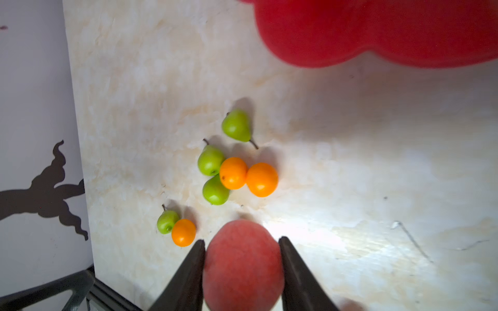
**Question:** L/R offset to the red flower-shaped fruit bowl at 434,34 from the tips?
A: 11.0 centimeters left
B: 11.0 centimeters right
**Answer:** B

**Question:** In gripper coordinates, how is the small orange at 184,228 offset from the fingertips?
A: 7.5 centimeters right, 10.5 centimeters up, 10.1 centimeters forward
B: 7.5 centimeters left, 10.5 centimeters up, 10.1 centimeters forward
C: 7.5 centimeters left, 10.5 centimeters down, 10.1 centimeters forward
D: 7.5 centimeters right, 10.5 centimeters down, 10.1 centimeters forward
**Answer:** C

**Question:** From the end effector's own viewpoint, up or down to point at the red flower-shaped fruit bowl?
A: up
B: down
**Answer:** A

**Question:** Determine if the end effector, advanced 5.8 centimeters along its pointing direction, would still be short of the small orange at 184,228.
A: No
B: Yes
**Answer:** B

